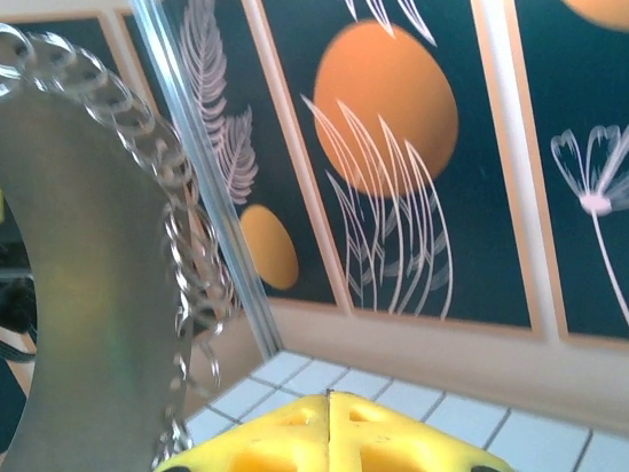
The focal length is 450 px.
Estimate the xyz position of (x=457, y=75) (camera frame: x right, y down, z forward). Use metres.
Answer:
(0.162, -0.181, 0.514)

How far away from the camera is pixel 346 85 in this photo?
625 mm

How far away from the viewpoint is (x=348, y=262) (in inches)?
29.84

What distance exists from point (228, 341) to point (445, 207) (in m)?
0.57

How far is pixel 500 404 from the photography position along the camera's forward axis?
0.61 metres

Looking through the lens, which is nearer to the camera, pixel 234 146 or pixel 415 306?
pixel 415 306

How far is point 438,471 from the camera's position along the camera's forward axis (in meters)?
0.06

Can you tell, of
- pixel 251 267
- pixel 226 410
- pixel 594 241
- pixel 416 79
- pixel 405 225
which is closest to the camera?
pixel 594 241

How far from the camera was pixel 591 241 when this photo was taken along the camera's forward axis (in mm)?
479

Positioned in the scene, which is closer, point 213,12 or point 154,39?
point 213,12

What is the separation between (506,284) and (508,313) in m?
0.04

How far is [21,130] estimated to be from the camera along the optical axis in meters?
0.13

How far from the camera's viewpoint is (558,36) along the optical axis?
433 mm

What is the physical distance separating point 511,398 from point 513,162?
0.33 m

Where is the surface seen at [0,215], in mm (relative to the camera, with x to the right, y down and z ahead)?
(-102, -6, 147)

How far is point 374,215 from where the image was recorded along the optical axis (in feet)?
2.23

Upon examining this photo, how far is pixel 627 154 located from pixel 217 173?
0.69 metres

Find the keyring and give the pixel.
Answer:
(80, 317)
